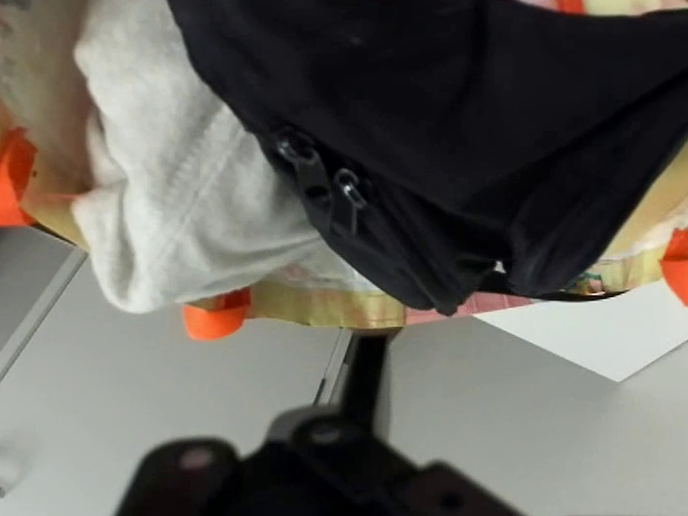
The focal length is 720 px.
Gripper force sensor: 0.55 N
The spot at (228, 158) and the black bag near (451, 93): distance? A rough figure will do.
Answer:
4 inches.
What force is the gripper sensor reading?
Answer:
0.55 N
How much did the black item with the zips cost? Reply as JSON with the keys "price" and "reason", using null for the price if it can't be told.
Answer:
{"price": null, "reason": "The photo doesn't show what it cost."}
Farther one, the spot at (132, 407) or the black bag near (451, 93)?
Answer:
The spot at (132, 407).
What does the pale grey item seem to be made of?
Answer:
It seems to be made of soft fabric.
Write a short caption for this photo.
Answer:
A black item with zips lies beside a pale grey cloth on a patterned surface with orange pieces along its edge.
